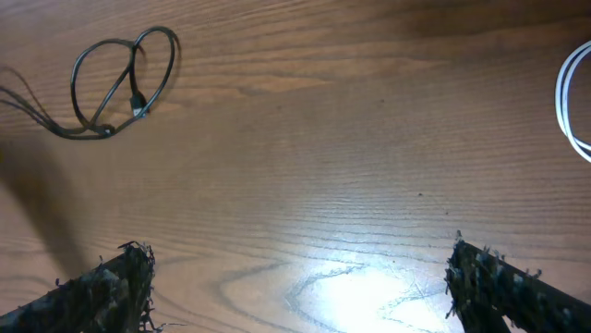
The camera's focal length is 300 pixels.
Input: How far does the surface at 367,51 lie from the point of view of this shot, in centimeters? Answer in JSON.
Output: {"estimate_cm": 28.0}
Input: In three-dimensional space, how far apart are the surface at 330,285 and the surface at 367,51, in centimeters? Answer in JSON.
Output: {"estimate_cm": 23.0}
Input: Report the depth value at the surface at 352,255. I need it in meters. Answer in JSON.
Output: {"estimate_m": 0.292}
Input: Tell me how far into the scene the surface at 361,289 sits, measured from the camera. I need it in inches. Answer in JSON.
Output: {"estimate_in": 11.4}
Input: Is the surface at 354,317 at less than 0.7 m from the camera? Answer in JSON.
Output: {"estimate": true}
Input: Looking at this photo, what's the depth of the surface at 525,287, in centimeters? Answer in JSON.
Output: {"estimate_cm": 6.5}
